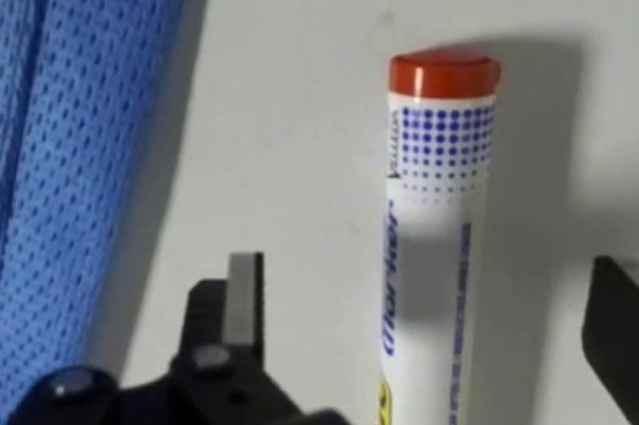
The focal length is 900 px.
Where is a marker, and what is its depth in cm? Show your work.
Position in the image: (441, 79)
Endpoints: (382, 264), (476, 267)
Size in the image = sqrt((476 - 382)^2 + (267 - 264)^2) = 94 px
Physical size: about 1.8 cm
Distance from the camera = focal length * physical size / size in the image = 900 * 1.8 / 94 = 17.2 cm
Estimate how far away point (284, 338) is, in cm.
20.6
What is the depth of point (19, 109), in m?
0.193
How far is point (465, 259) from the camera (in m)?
0.175
